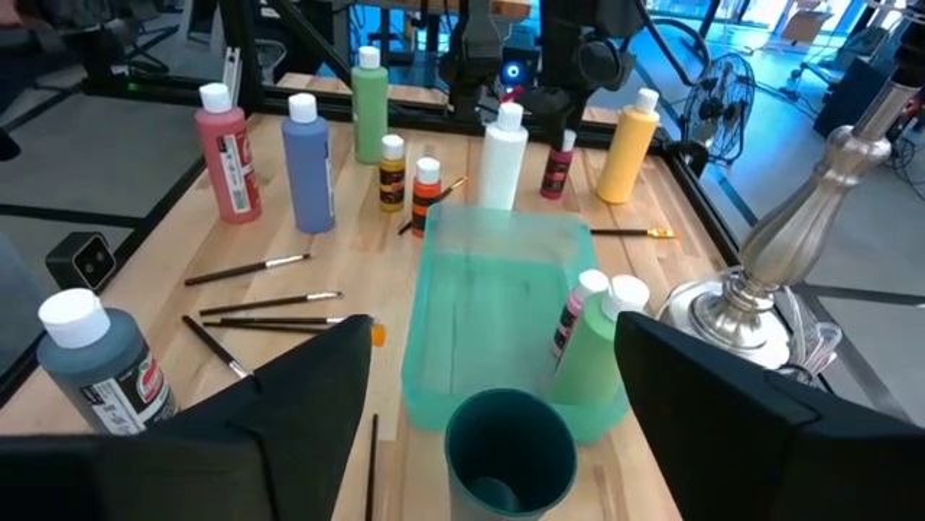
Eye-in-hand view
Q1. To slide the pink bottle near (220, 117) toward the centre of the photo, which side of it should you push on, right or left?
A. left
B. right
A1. A.

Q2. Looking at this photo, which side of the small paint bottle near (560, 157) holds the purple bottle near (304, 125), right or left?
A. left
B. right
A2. A.

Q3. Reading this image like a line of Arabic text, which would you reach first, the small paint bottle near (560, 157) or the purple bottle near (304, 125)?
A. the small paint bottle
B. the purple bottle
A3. A.

